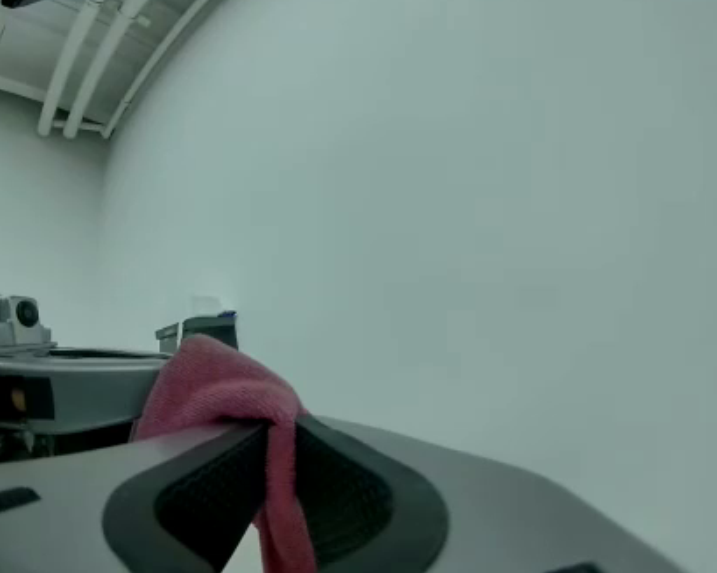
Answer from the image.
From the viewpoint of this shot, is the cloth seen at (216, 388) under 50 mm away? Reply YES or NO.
NO.
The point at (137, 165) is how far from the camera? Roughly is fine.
856 mm.
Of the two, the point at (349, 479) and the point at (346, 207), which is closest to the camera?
The point at (349, 479).
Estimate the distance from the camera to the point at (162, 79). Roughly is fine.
880 mm.
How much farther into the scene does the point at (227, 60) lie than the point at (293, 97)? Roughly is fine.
143 mm.
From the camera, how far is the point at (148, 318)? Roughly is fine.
674 mm.
